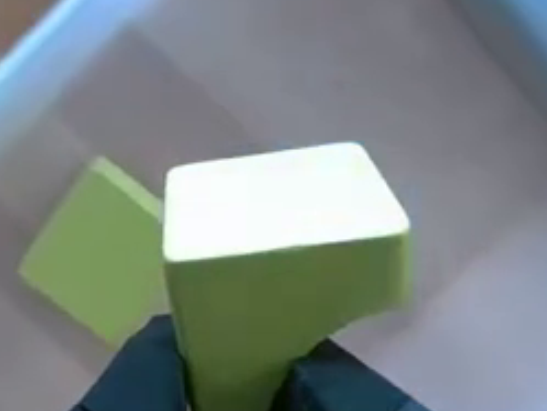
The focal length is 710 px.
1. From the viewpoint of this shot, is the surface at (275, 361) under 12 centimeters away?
yes
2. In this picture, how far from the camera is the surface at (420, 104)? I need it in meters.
roughly 0.197 meters
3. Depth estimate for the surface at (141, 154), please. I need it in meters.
roughly 0.183 meters
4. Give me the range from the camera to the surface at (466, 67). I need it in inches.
roughly 7.8 inches
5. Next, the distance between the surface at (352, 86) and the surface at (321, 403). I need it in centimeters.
roughly 12.7 centimeters
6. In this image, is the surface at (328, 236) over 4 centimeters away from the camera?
yes
